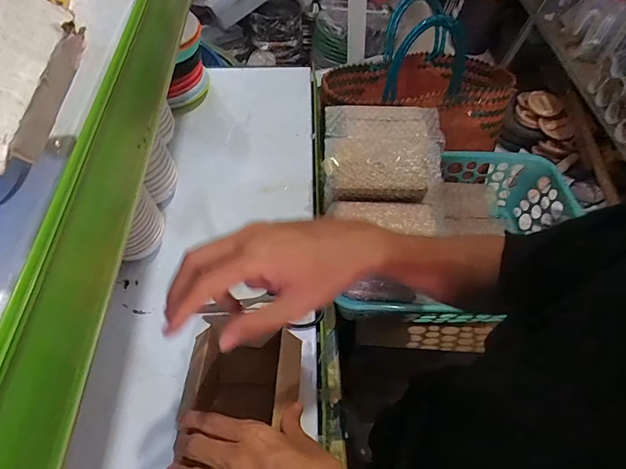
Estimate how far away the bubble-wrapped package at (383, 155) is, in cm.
58.4
